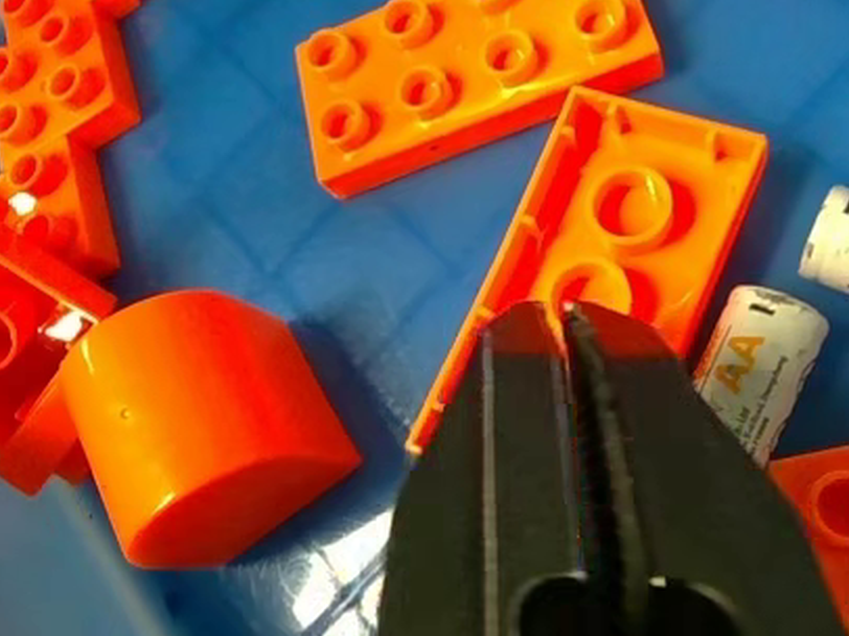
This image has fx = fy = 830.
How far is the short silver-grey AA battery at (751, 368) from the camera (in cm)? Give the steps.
Physical size ≈ 1.3 cm
Opposite edges: (707, 348), (800, 391)
Size in pixels = √((800 − 707)² + (391 − 348)²) = 102 px
Depth = focal length × physical size / size in pixels = 830 × 1.3 / 102 = 10.6 cm
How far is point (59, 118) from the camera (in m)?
0.173
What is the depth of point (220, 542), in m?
0.126
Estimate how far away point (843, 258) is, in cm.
11.2
